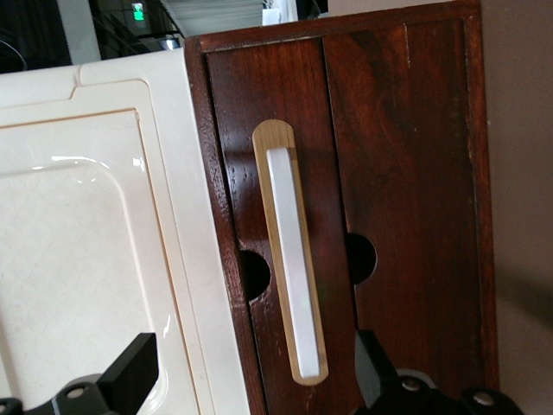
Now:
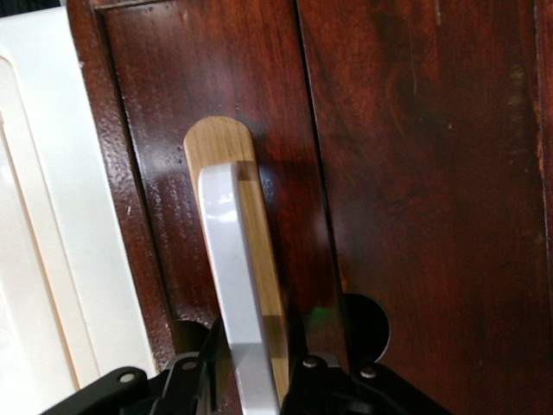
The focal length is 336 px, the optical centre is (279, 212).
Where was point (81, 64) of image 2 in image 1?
[191, 85]
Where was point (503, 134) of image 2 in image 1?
[447, 135]
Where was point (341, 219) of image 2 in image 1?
[347, 185]
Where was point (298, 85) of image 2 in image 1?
[323, 101]
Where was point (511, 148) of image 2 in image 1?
[453, 143]
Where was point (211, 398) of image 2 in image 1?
on the gripper
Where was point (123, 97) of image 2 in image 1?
[215, 106]
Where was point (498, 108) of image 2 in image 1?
[444, 119]
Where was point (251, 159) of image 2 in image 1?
[293, 146]
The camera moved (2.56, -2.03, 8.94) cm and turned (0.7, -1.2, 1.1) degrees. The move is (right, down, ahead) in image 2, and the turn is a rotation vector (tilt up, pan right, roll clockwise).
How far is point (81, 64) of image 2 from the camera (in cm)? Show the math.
In image 1: (191, 85)
Lens distortion: small
Without the rotation = (191, 85) rotated by (-0.7, 1.2, -1.1) degrees = (197, 92)
Shift in x = 197 - 81 = 116 px
Pixels from centre = 197 - 279 = -82 px
Depth = (focal length * move right - pixels from centre * move ahead) / shift = (336 * 2.56 - (-82) * 8.94) / 116 = (860.16 - (-733.08)) / 116 = 1593.24 / 116 = 13.7 cm
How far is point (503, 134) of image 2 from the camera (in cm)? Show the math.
In image 1: (447, 135)
Lens distortion: small
Without the rotation = (447, 135) rotated by (-0.7, 1.2, -1.1) degrees = (454, 135)
Shift in x = 454 - 503 = -49 px
Pixels from centre = 454 - 279 = 175 px
Depth = (focal length * move right - pixels from centre * move ahead) / shift = (336 * 2.56 - 175 * 8.94) / (-49) = (860.16 - 1564.5) / (-49) = -704.34 / (-49) = 14.4 cm
